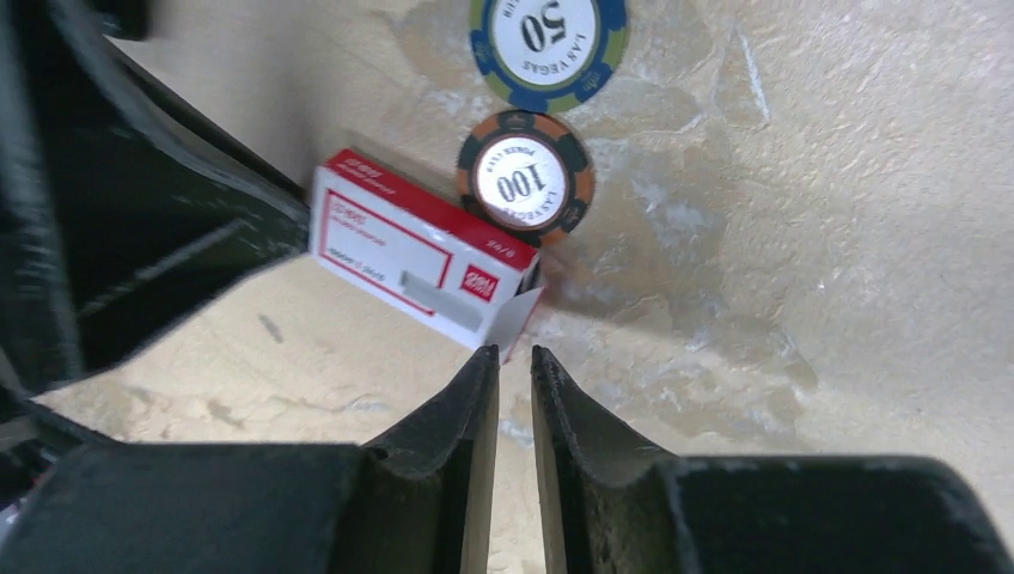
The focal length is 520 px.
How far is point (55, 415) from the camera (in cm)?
32.1
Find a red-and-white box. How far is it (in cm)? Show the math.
Position in the image: (399, 242)
Edges: (313, 196), (530, 313)
Apparent size = √((530 - 313)² + (313 - 196)²) = 247 px
Real size ≈ 7.4 cm
Distance from the camera = focal length · real size / apparent size = 520 · 7.4 / 247 = 15.6 cm
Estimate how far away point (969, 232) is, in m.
0.121
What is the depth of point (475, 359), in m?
0.132
